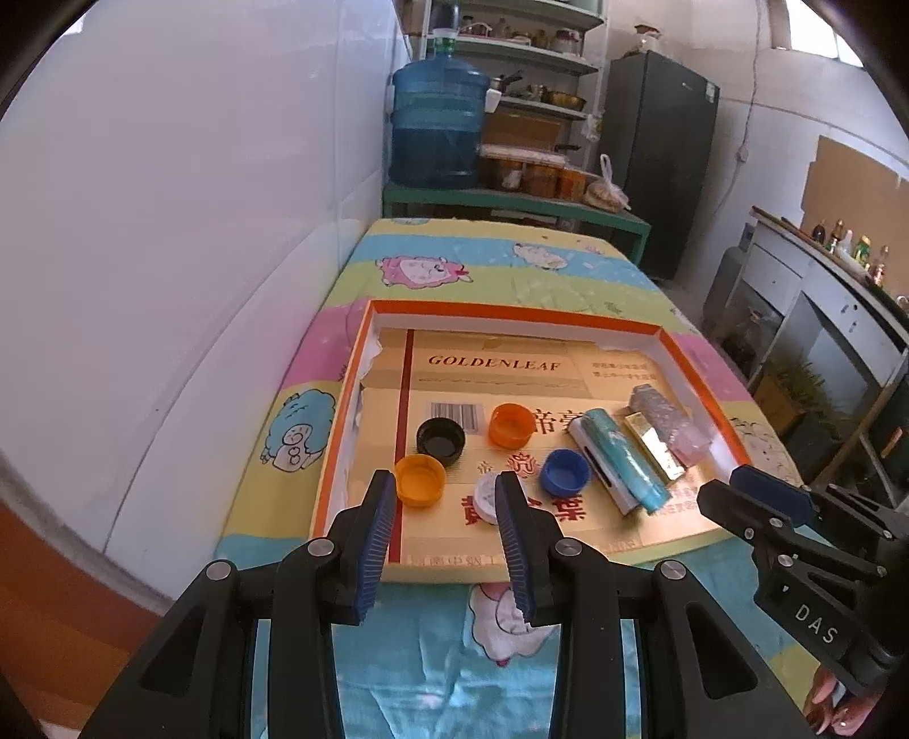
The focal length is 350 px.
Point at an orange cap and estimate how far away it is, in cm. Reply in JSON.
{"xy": [512, 424], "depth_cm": 23.7}
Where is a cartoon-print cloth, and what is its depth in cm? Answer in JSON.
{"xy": [440, 660], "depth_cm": 13.1}
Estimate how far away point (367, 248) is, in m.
0.50
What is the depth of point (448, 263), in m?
0.46
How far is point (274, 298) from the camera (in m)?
0.25
